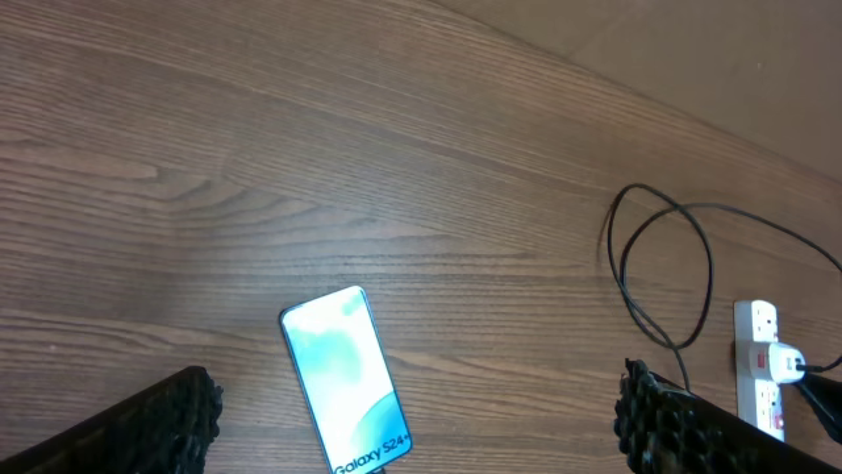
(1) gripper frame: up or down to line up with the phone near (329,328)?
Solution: down
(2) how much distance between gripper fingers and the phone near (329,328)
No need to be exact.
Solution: 29 centimeters
